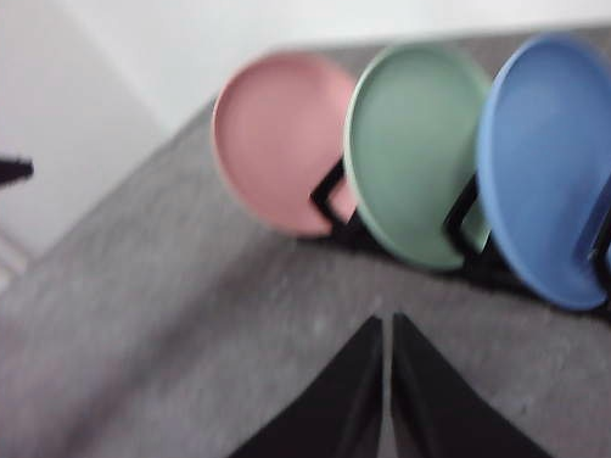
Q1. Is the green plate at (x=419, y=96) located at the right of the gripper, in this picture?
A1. yes

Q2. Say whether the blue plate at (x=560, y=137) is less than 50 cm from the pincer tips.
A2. yes

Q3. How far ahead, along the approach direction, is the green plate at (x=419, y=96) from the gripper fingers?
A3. ~38.0 cm

